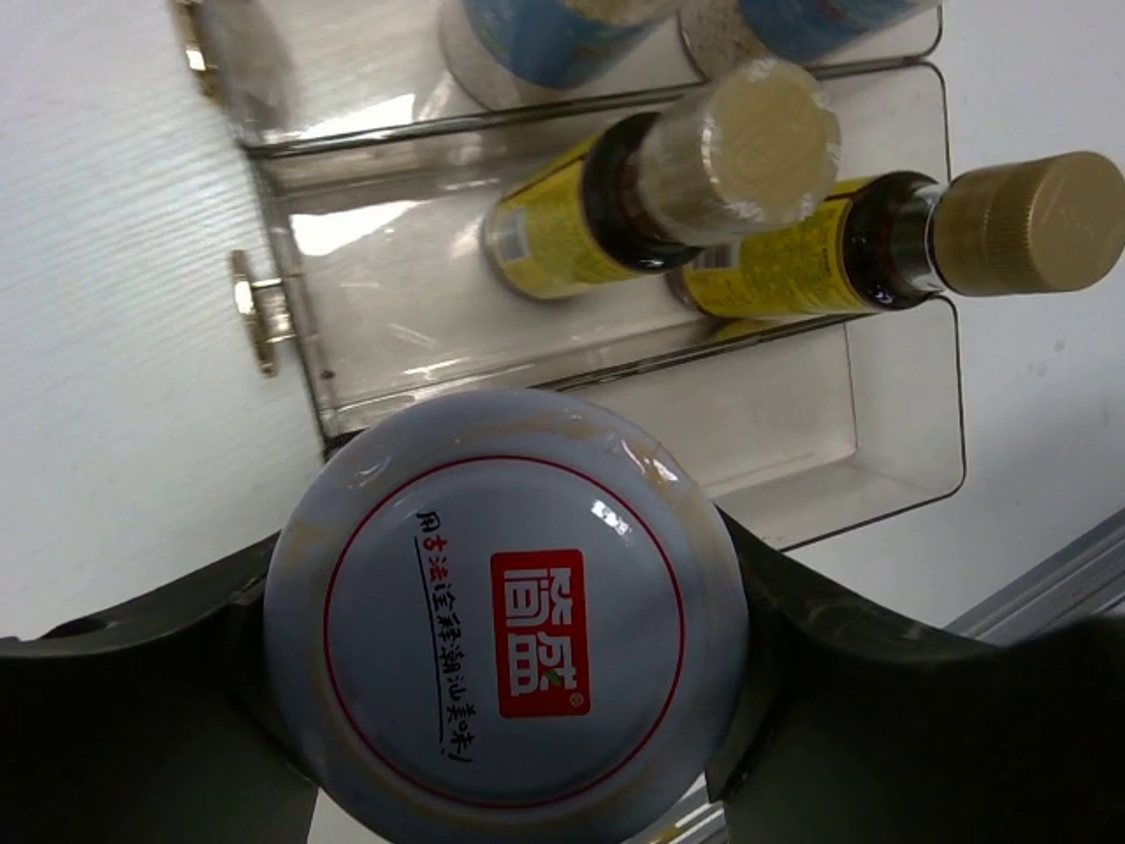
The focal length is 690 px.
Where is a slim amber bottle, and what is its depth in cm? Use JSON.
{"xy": [1032, 227], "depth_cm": 13.8}
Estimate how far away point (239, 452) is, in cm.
24.9
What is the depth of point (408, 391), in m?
0.261
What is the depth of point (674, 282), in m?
0.275
